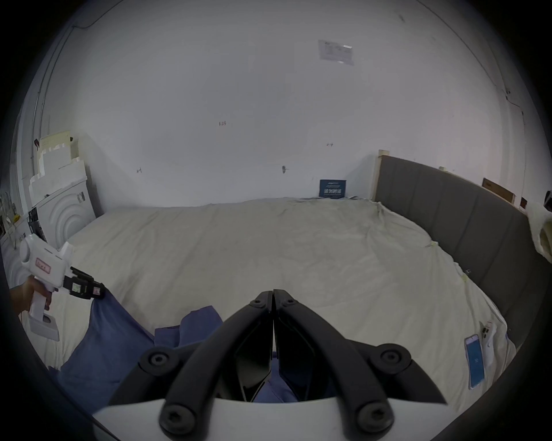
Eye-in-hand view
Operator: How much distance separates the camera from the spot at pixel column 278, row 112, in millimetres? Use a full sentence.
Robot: The depth of the spot at pixel column 278, row 112 is 770 millimetres.
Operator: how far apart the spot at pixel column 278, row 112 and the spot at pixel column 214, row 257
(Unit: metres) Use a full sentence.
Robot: The spot at pixel column 278, row 112 and the spot at pixel column 214, row 257 sit about 0.795 metres from each other.
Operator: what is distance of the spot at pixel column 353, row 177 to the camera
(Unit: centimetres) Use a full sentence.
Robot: Looking through the camera, the spot at pixel column 353, row 177 is about 95.5 centimetres away.
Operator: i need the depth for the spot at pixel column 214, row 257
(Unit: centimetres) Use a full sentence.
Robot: The distance between the lens and the spot at pixel column 214, row 257 is 47.4 centimetres.
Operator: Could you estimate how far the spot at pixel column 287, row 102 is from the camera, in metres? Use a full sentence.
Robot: The spot at pixel column 287, row 102 is at a depth of 0.744 metres.
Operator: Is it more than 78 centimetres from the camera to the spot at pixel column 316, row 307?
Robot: no
